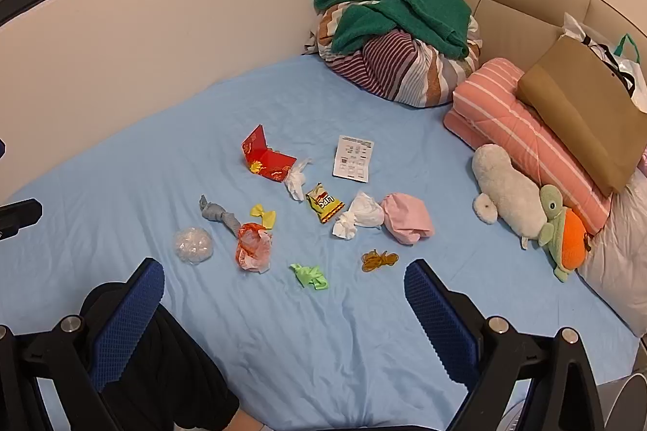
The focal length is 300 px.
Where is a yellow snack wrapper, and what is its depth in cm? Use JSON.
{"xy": [323, 203], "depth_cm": 64.1}
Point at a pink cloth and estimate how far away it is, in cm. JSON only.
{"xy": [407, 218], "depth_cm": 56.5}
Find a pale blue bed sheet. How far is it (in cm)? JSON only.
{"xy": [345, 354], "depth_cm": 45.6}
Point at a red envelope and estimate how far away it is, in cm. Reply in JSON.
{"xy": [264, 162], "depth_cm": 74.7}
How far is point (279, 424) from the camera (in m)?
0.382
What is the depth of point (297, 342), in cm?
47.5
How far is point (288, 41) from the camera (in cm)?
108.0
